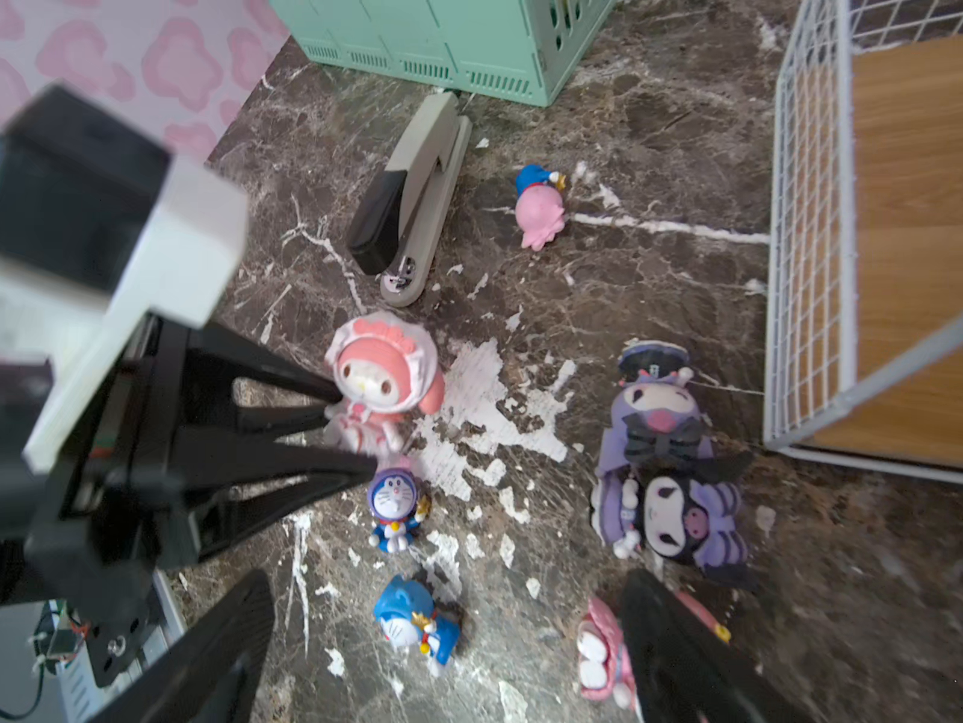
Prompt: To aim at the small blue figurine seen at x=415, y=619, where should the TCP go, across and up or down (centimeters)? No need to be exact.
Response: 2 to the left, then 11 down

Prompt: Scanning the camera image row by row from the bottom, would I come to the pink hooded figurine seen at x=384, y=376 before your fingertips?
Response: no

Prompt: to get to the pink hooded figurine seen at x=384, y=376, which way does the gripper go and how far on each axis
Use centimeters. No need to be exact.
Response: 3 to the left, then 1 up, then 9 forward

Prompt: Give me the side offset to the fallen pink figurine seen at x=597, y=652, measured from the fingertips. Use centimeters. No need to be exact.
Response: 6 to the right

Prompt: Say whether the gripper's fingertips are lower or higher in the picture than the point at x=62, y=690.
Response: higher

